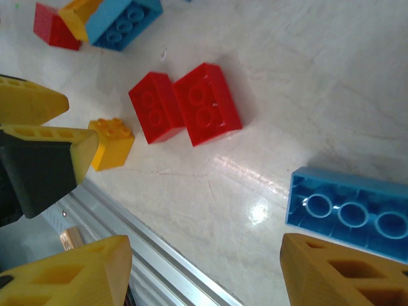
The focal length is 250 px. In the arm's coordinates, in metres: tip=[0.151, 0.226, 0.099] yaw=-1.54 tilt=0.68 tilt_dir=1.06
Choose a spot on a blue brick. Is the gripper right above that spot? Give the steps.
Blue brick: pixel (347, 210)
Spot straight below the gripper: (282, 191)
Gap right in the picture ~ 0.040 m
Gap up in the picture ~ 0.001 m
Picture right, in the arm's axes = (cos(yaw), sin(yaw)) = (cos(-1.54), sin(-1.54)) = (0.031, -1.000)
Picture up, in the arm's axes = (-sin(yaw), cos(yaw)) = (1.000, 0.031)
Move = gap right * picture right + gap up * picture up = 0.040 * (0.031, -1.000) + 0.001 * (1.000, 0.031) = (0.002, -0.040) m
New position = tip + move = (0.151, 0.226) + (0.002, -0.040) = (0.153, 0.186) m
Length of the move = sqrt(0.002**2 + (-0.040)**2) = 0.040 m
Lined up (within 0.02 m)? 0.040 >= 0.02, so no
